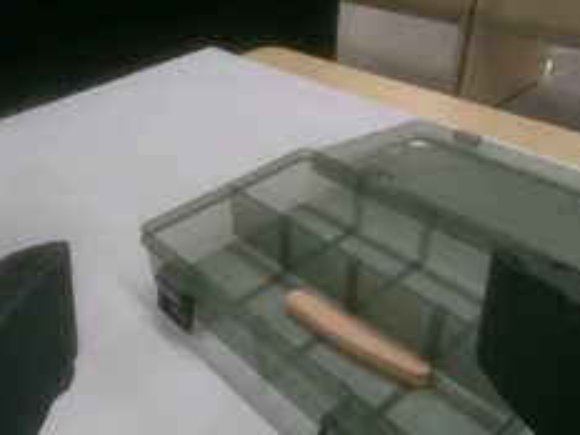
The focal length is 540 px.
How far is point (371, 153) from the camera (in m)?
0.396
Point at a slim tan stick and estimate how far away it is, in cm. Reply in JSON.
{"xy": [356, 336], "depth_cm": 26.0}
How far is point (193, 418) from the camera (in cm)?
24.3
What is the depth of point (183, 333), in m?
0.286
